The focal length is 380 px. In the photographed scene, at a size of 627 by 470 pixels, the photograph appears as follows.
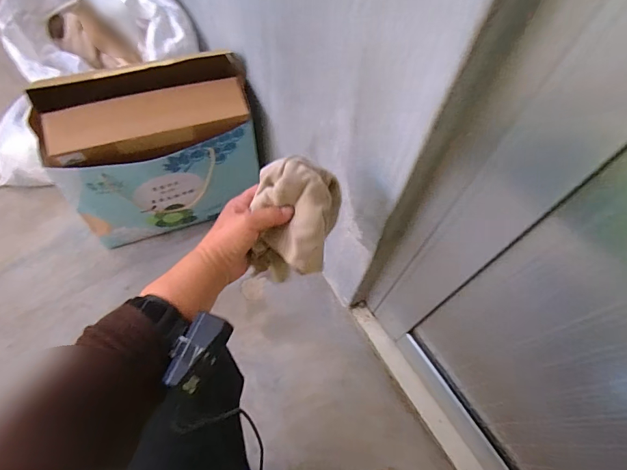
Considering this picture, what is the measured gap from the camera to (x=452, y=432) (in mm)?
751

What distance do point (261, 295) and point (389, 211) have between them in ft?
1.51

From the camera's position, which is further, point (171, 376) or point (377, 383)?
point (377, 383)

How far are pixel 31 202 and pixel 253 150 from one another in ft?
2.10

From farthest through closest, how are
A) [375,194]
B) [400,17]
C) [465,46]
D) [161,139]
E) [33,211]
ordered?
[33,211], [161,139], [375,194], [400,17], [465,46]

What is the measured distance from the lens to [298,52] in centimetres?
52.1

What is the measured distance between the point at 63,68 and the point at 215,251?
0.88 metres

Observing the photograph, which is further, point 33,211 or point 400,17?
point 33,211

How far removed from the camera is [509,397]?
66.8 cm

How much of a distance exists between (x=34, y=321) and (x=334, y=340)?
0.65 m

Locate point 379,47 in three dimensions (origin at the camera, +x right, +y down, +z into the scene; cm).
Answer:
(6.4, -18.4, 37.3)

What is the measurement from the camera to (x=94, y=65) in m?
0.98

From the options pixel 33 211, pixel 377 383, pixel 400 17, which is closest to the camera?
pixel 400 17

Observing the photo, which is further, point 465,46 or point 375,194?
point 375,194

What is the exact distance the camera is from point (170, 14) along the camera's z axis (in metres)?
0.85

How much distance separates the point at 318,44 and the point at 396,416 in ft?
2.24

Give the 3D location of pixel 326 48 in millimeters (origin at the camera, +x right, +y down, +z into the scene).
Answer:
(15, -226, 455)

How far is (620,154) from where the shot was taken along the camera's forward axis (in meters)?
0.29

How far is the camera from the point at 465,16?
0.904 feet

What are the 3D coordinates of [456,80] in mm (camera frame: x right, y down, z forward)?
(114, -125, 312)

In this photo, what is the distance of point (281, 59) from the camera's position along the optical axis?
57.8cm

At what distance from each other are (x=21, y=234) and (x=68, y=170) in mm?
413

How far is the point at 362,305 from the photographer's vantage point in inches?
33.69
